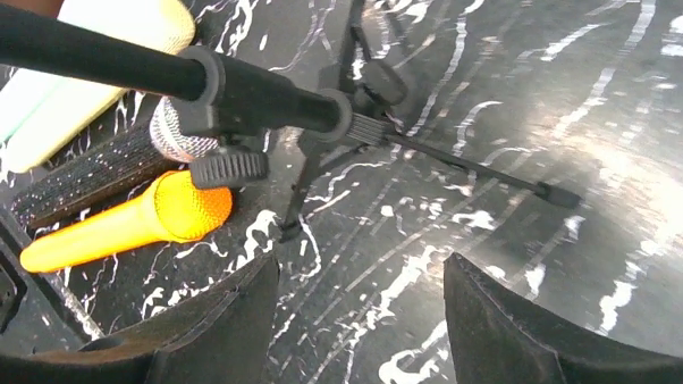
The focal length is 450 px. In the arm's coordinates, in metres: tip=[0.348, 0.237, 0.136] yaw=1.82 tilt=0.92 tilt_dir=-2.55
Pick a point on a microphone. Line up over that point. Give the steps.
Microphone: pixel (173, 211)
Going straight down, the gripper lands at: (445, 235)
Gap right in the picture ≈ -0.165 m
Gap up in the picture ≈ 0.013 m
Picture right, in the arm's axes = (cos(yaw), sin(yaw)) = (cos(1.82), sin(1.82)) = (-0.247, 0.969)
Picture up, in the arm's axes = (-sin(yaw), cos(yaw)) = (-0.969, -0.247)
Move = gap right × picture right + gap up × picture up = -0.165 × (-0.247, 0.969) + 0.013 × (-0.969, -0.247) = (0.028, -0.163) m
New position = tip + move = (0.348, 0.237) + (0.028, -0.163) = (0.376, 0.074) m
Distance to move = √(0.028² + (-0.163)²) = 0.165 m
Lined up before moving (within 0.02 m)? 0.165 ≥ 0.02, so no
